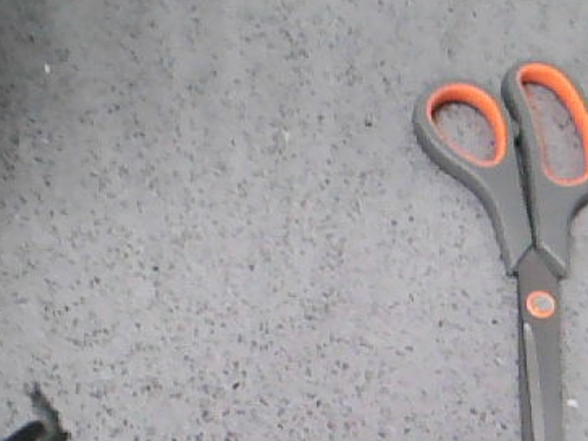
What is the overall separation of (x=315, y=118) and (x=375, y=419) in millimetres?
132

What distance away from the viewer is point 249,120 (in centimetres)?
33.6

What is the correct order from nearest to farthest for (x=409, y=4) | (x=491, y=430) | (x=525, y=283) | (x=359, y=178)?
(x=491, y=430), (x=525, y=283), (x=359, y=178), (x=409, y=4)

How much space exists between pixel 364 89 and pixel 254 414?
152 mm

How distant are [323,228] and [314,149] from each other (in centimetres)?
3.8

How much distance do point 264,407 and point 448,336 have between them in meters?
0.073

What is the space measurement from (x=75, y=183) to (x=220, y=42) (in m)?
0.092

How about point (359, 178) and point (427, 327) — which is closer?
point (427, 327)

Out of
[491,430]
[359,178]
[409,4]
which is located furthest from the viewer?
[409,4]

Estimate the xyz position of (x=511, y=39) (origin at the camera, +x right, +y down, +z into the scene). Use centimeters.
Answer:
(10.1, -8.4, 36.6)

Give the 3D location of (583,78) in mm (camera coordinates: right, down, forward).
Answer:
(131, -64, 356)

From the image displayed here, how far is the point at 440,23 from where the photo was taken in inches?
14.54

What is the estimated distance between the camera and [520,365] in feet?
0.923

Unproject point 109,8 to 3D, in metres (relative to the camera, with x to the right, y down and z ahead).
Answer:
(-0.081, -0.093, 0.363)

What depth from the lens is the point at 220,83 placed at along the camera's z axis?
1.132ft

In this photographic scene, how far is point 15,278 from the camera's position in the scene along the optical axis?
29.3 cm

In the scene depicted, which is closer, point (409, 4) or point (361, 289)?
point (361, 289)

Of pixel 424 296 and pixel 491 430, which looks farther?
pixel 424 296

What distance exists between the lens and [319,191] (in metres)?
0.319

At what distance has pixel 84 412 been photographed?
0.269 m

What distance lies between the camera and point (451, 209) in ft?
1.041

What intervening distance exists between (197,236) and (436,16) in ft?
0.520

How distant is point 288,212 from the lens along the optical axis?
0.313 metres
